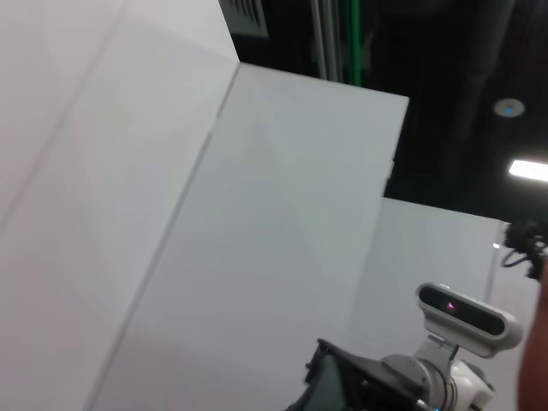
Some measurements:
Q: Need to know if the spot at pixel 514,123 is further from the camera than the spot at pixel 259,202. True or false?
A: True.
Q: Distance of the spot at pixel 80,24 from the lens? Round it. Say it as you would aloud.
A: Seventy-one centimetres.
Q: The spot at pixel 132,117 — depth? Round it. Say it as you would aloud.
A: Eighty-six centimetres.
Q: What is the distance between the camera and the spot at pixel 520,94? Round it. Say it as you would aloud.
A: Three hundred forty-five centimetres.
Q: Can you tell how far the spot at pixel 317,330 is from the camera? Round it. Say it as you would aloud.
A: Ninety-eight centimetres.
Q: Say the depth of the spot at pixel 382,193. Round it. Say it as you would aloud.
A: One hundred nine centimetres.
